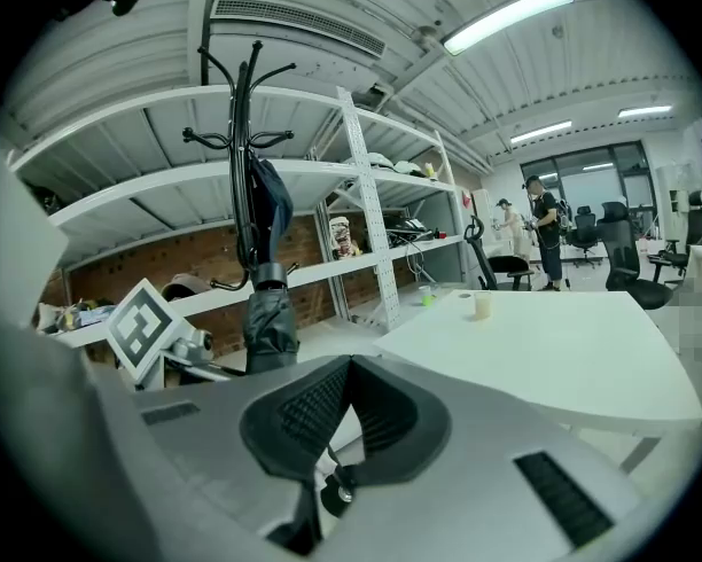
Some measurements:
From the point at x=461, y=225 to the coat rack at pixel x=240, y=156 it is 1.56 m.
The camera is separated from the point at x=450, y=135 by 1.86 m.
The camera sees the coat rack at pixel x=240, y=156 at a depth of 0.30 m.
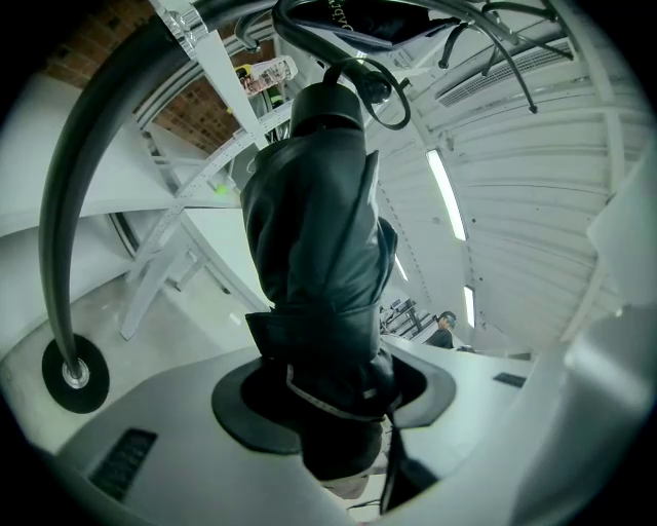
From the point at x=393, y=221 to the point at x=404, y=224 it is 0.38 m.
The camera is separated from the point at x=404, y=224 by 3.69 m.
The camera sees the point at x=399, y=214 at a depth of 3.59 m.
